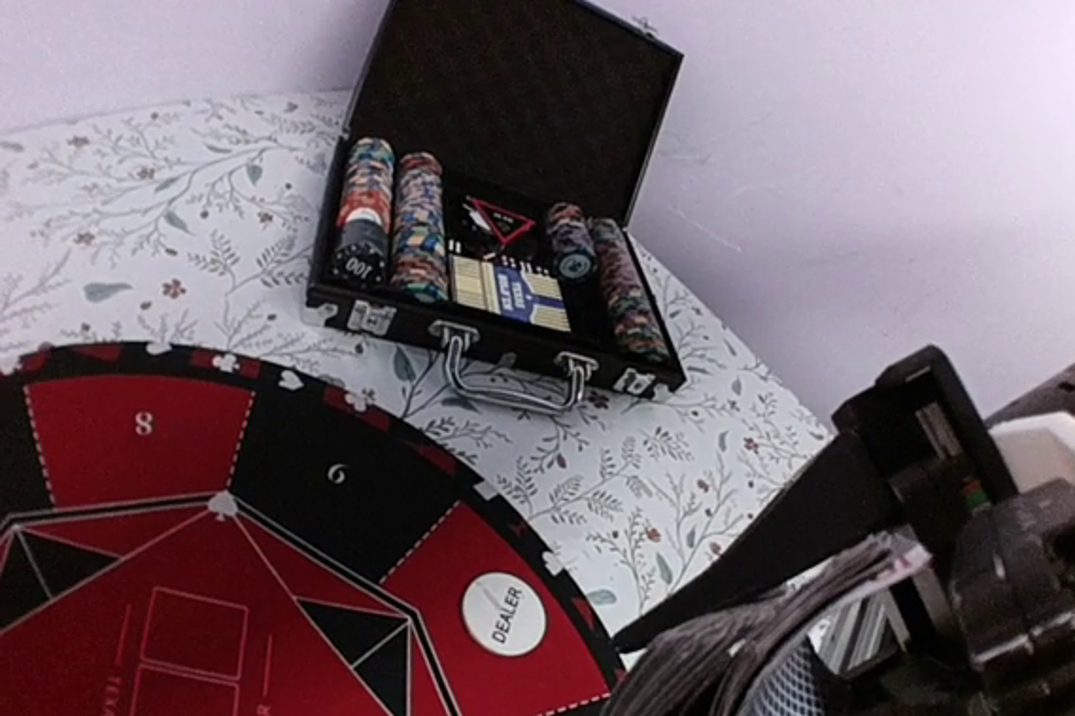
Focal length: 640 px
Tell me the width of the white dealer disc at (503, 613) in the real world. Answer in centimeters. Just the number.

4.8

How far away does the white dealer disc at (503, 613) sit from the point where this was shot in centimeters? Just the number.

33.2

